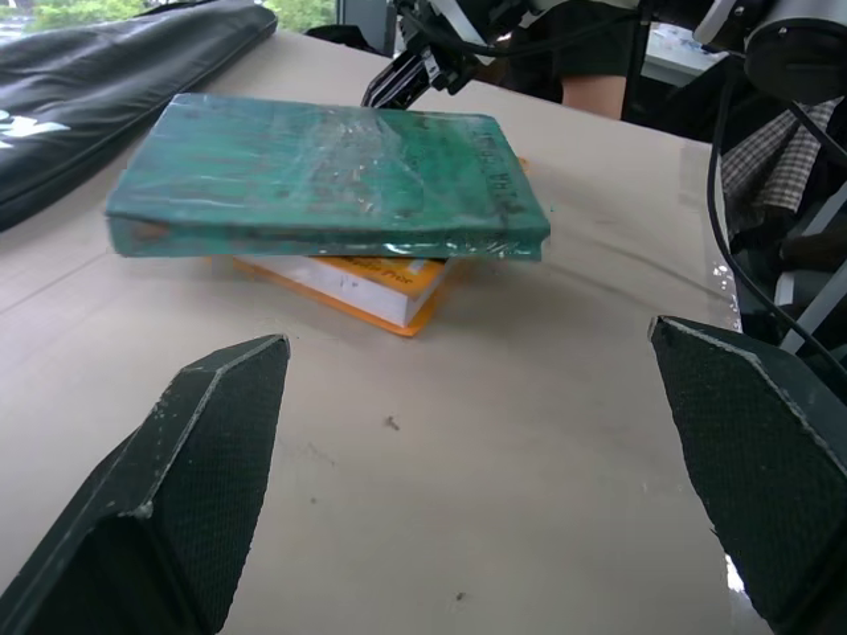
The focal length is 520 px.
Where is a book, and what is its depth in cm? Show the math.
Pixel: (233, 175)
Endpoints: (122, 174), (526, 177)
Size in the image = sqrt((526 - 122)^2 + (177 - 174)^2) = 404 px
Physical size: about 24.0 cm
Depth = focal length * physical size / size in the image = 520 * 24.0 / 404 = 30.9 cm
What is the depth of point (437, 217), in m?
0.293
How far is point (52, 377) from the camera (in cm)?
24.3
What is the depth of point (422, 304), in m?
0.318
